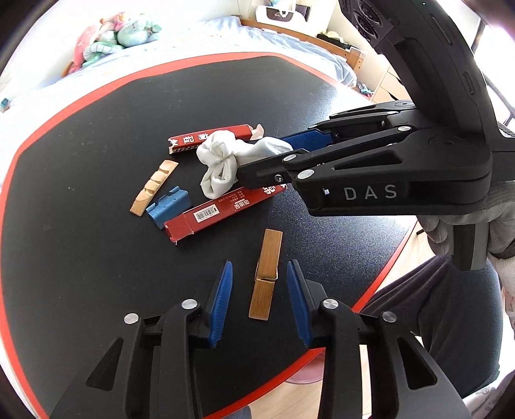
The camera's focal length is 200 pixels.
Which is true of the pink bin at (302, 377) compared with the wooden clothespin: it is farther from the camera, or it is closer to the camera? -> farther
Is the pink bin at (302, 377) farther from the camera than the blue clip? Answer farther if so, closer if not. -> farther
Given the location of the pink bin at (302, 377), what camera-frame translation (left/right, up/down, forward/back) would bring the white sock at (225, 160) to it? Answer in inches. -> right: 4.5, down: 14.8, forward: 7.2
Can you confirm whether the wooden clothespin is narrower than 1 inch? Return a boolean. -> true
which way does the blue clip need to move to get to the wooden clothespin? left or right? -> right
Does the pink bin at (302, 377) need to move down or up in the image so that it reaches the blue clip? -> up
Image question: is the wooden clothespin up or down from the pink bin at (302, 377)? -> up
